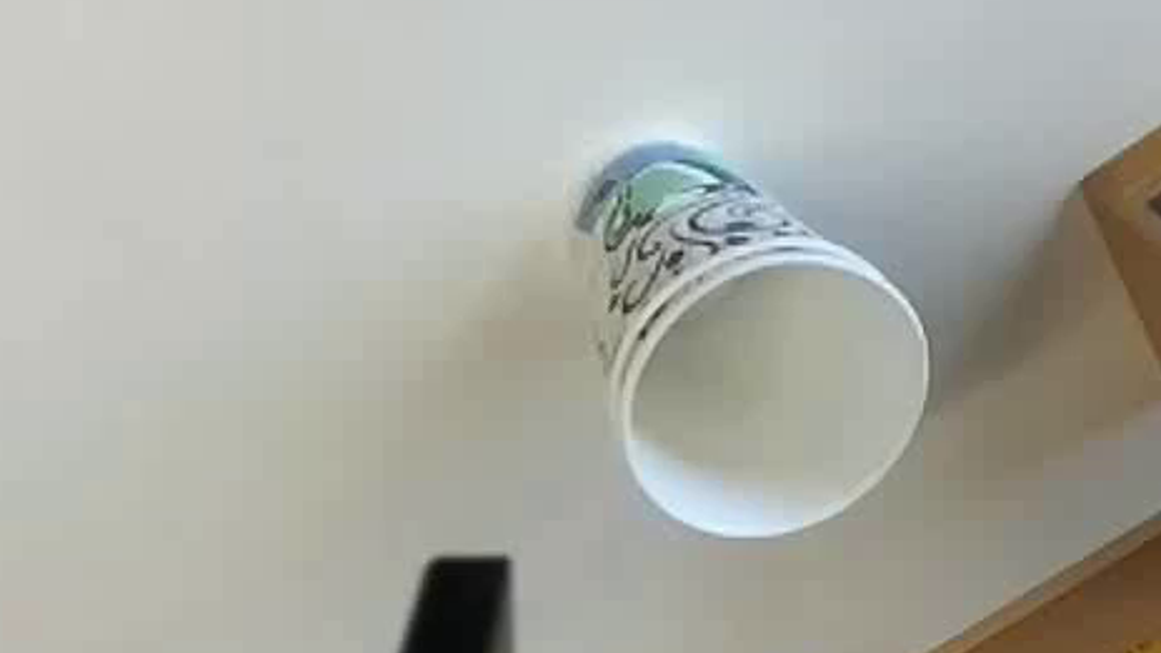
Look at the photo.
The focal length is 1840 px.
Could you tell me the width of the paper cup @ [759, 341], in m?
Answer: 0.108
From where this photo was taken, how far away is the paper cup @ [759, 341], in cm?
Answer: 50.4
